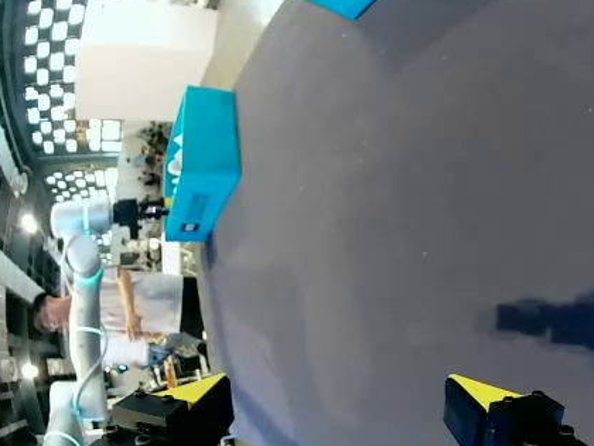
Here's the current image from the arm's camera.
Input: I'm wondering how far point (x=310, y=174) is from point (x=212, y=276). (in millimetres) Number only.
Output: 567
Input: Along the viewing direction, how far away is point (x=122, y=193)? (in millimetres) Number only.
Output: 6363
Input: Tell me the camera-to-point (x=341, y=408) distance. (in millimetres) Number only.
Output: 337
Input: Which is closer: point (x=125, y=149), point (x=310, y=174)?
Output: point (x=310, y=174)
